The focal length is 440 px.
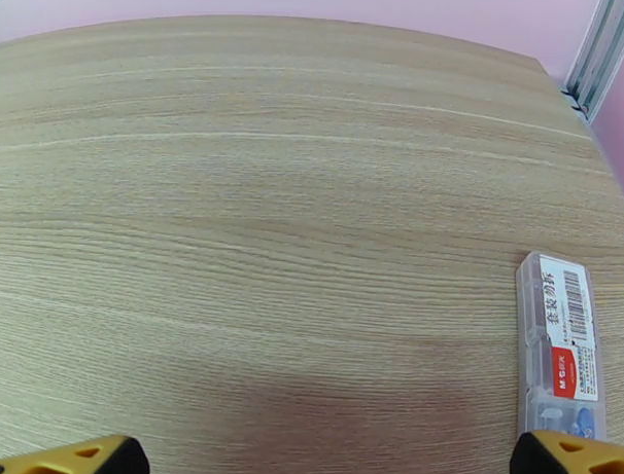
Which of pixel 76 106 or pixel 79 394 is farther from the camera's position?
pixel 76 106

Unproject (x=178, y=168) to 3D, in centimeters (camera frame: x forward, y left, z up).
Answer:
(23.7, 7.6, 3.9)

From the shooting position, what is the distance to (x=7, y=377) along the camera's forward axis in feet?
0.491

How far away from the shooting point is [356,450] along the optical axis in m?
0.150

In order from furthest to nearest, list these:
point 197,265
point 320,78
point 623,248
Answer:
1. point 320,78
2. point 623,248
3. point 197,265

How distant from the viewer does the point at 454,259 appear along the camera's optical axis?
211mm

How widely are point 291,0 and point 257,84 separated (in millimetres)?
143

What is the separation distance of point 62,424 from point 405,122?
26.5 centimetres

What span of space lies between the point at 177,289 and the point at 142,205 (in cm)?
5.9

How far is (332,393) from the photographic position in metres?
0.164

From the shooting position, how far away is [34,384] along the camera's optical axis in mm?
151

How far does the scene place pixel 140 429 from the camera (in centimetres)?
14.7

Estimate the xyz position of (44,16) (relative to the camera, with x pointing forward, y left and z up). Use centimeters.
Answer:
(36.5, 30.5, 25.3)

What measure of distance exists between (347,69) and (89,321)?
0.848ft

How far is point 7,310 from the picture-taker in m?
0.171

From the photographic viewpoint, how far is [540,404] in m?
0.148

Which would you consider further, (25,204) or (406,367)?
(25,204)

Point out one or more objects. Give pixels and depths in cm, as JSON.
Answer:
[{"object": "desk", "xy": [258, 184], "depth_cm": 23.3}]
